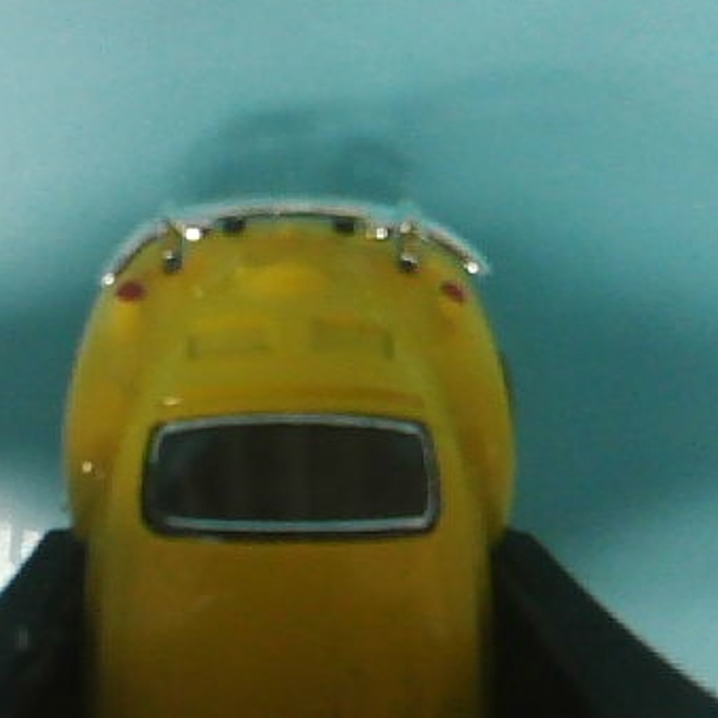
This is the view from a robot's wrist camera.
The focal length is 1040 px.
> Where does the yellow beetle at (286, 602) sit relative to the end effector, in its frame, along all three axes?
The yellow beetle at (286, 602) is 0.0 cm right, 2.1 cm up and 2.0 cm back.
